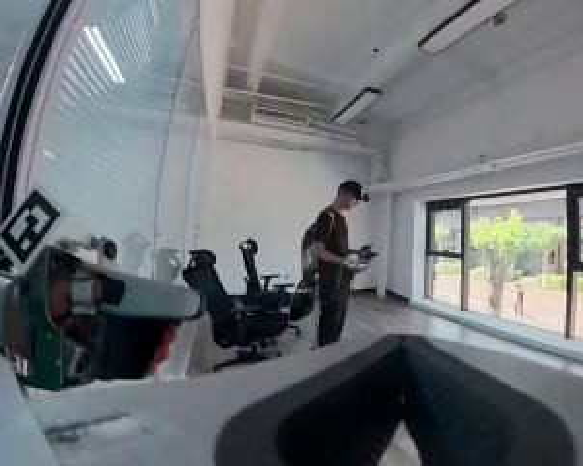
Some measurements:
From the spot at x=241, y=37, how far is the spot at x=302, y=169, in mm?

Roughly 2446 mm

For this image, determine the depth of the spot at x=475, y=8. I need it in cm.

Roughly 138.9 cm

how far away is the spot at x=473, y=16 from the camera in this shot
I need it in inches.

Roughly 57.6 in

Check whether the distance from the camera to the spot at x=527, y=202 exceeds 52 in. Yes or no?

Yes

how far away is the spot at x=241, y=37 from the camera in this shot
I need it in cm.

Roughly 334.4 cm

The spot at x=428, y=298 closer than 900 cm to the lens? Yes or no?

Yes

